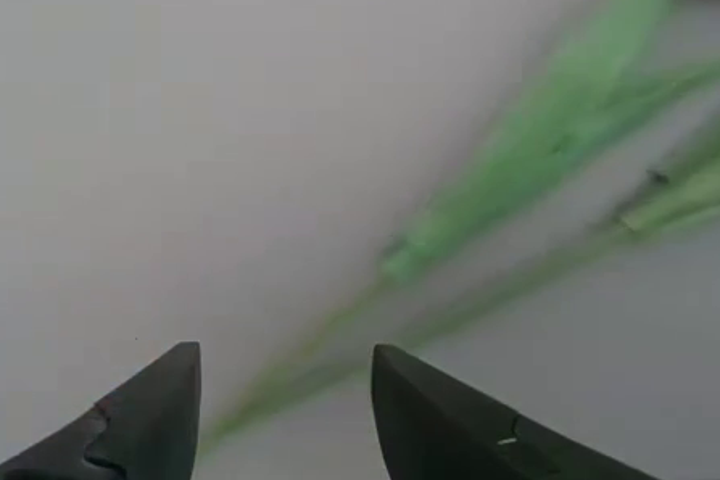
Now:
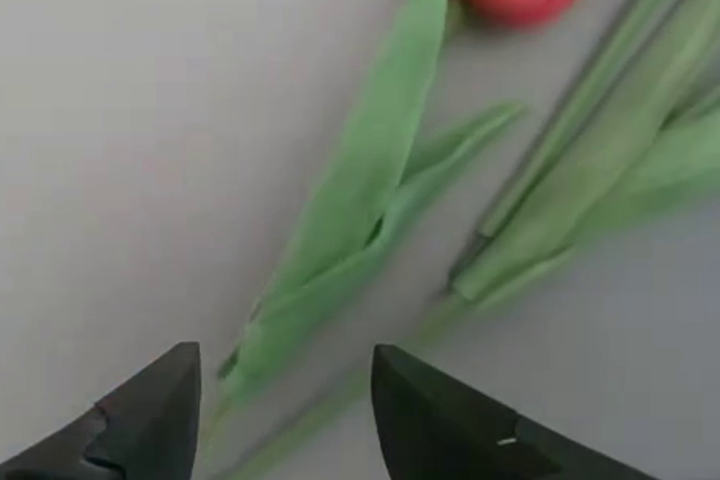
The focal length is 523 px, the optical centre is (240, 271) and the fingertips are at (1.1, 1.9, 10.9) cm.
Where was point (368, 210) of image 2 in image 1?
[559, 127]
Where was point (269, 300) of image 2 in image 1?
[446, 191]
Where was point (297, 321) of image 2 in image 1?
[473, 211]
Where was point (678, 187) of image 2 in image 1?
out of view
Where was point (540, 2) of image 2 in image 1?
out of view
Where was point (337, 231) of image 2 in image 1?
[529, 138]
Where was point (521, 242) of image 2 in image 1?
[697, 188]
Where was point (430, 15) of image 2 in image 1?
out of view
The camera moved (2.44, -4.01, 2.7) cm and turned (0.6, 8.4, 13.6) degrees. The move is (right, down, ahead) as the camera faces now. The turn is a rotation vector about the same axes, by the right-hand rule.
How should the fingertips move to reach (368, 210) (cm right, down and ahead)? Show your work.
Match in image 1: (559, 127)
Lens distortion: small
Without the rotation = (559, 127) rotated by (-0.6, -8.4, -13.6) degrees = (424, 85)
Parallax in y = 85 - 210 = -125 px
Pixels from centre = 85 - 271 = -186 px
Depth = (focal length * move down - pixels from centre * move ahead) / parallax = (523 * (-4.01) - (-186) * 2.7) / (-125) = (-2097.23 - (-502.2)) / (-125) = -1595.03 / (-125) = 12.8 cm
Right of the camera = (x - centre x) * depth / focal length = (368 - 240) * 12.8 / 523 = 3.1 cm
Down from the camera = (y - centre y) * depth / focal length = (210 - 271) * 12.8 / 523 = -1.5 cm
Offset = (right, down, depth) - fingertips = (3.1, -1.5, 12.8) - (1.1, 1.9, 10.9) = (2.0, -3.4, 1.9) cm
Between the fingers? no
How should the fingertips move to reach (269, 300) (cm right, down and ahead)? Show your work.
Match in image 1: (446, 191)
Lens distortion: small
Without the rotation = (446, 191) rotated by (-0.6, -8.4, -13.6) degrees = (340, 164)
Parallax in y = 164 - 300 = -136 px
Pixels from centre = 164 - 271 = -107 px
Depth = (focal length * move down - pixels from centre * move ahead) / parallax = (523 * (-4.01) - (-107) * 2.7) / (-136) = (-2097.23 - (-288.9)) / (-136) = -1808.33 / (-136) = 13.3 cm
Right of the camera = (x - centre x) * depth / focal length = (269 - 240) * 13.3 / 523 = 0.7 cm
Down from the camera = (y - centre y) * depth / focal length = (300 - 271) * 13.3 / 523 = 0.7 cm
Offset = (right, down, depth) - fingertips = (0.7, 0.7, 13.3) - (1.1, 1.9, 10.9) = (-0.4, -1.2, 2.4) cm
Between the fingers? no
